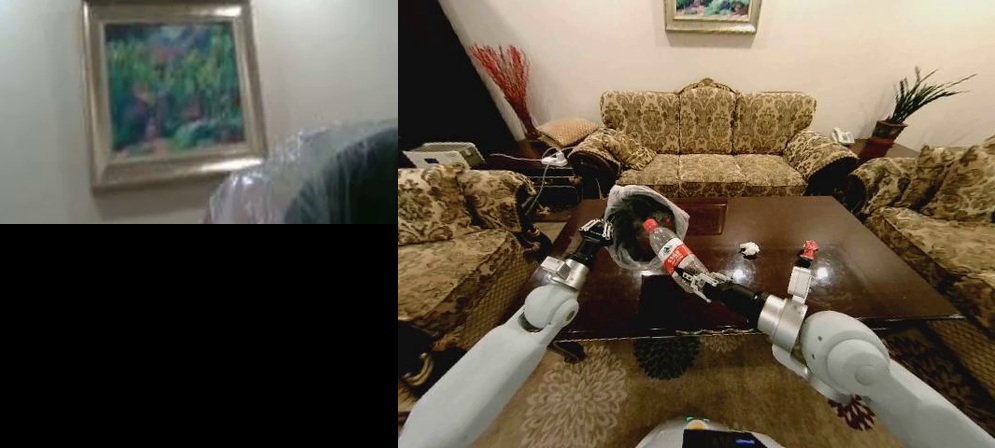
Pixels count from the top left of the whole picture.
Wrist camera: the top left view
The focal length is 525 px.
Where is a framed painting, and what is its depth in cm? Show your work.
Position in the image: (176, 86)
Opposite edges: (88, 94), (258, 82)
Size in pixels = √((258 − 88)² + (94 − 82)²) = 170 px
Actual size ≈ 76.4 cm
Depth = focal length × actual size / size in pixels = 525 × 76.4 / 170 = 235.9 cm
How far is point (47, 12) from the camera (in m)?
2.25
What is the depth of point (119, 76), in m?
2.27
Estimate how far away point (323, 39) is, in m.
2.61
